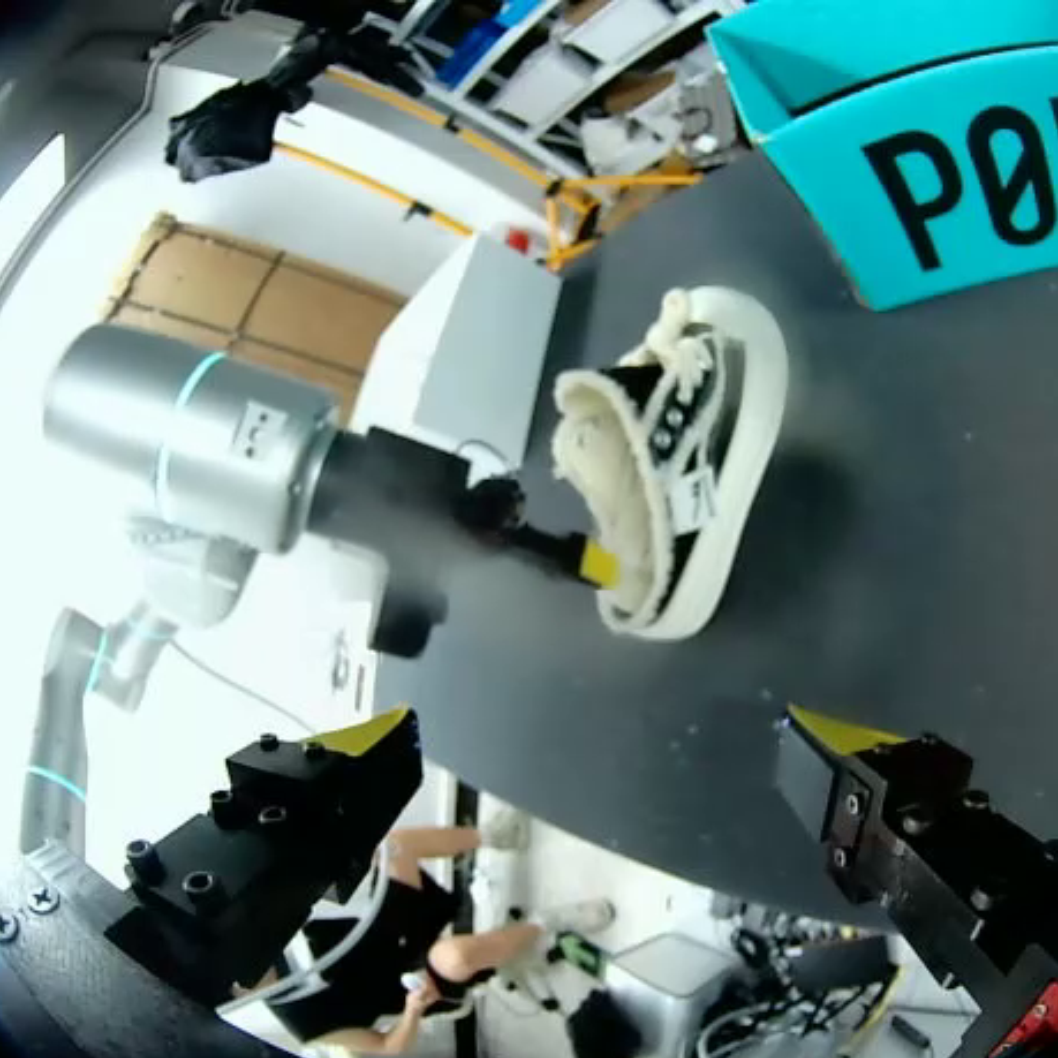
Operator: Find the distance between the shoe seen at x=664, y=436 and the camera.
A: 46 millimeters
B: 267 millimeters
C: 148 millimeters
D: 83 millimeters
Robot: B
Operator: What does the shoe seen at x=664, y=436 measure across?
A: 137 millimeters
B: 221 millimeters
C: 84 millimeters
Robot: A
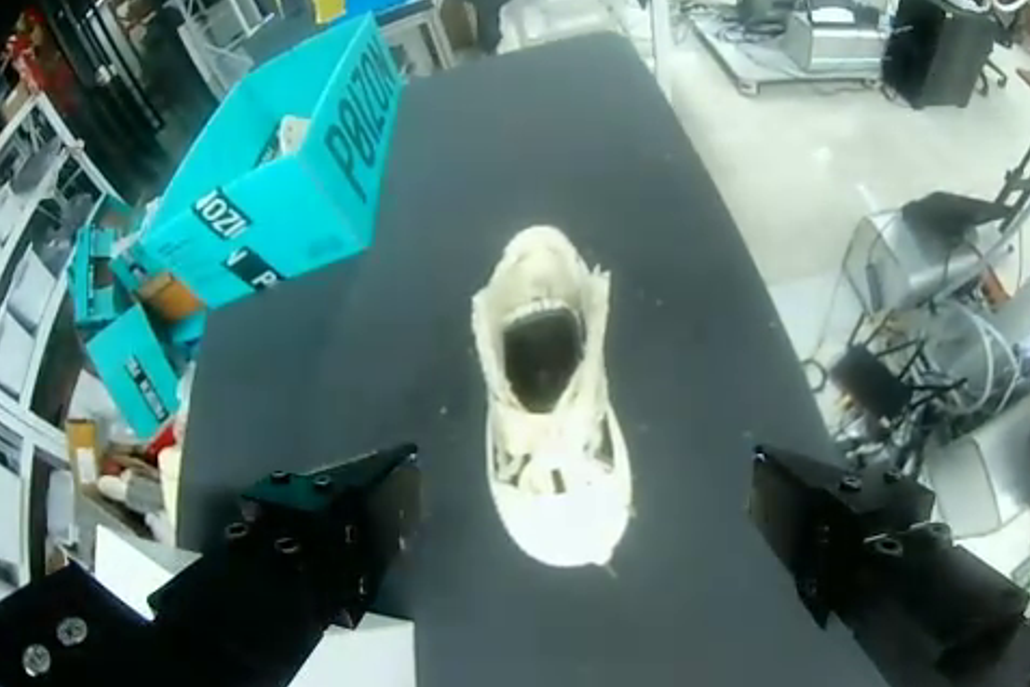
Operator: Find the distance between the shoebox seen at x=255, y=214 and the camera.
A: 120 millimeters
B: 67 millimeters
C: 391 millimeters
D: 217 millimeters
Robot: C
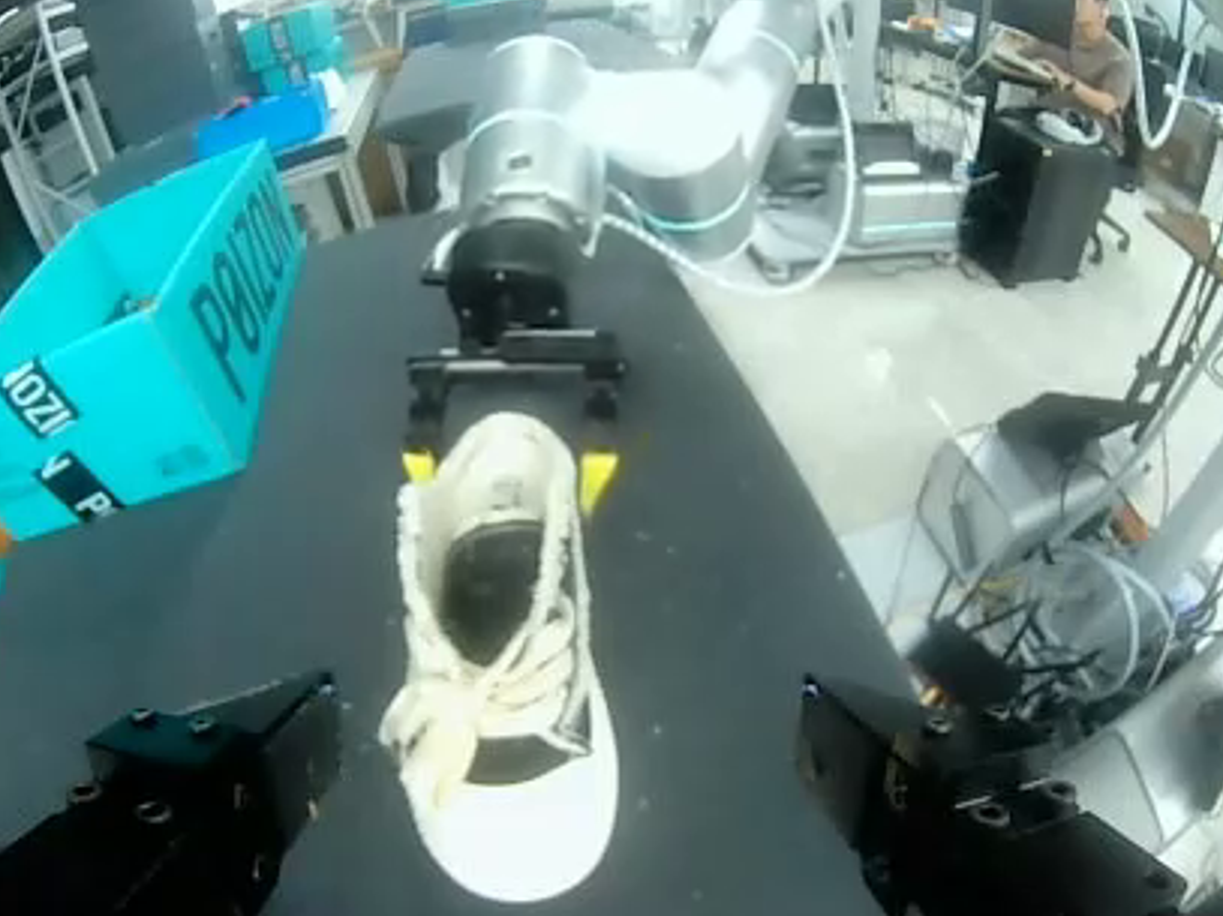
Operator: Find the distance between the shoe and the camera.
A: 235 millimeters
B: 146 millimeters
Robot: A
